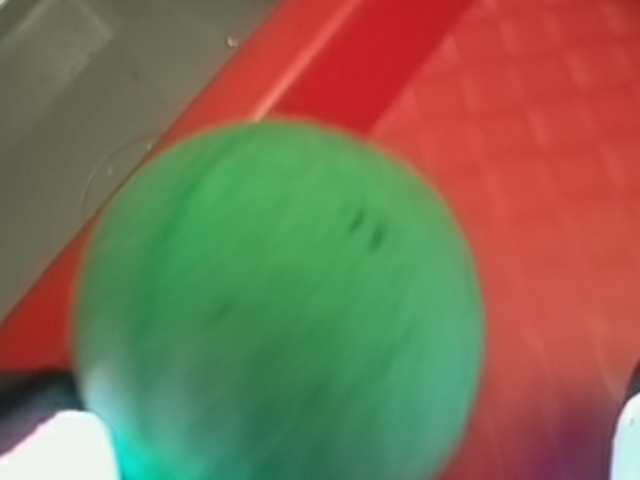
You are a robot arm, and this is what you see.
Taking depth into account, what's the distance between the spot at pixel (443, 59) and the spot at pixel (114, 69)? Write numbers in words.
Thirteen centimetres
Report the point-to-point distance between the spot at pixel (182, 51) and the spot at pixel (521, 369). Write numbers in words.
Fifteen centimetres
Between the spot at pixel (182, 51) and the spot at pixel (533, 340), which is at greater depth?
The spot at pixel (182, 51)
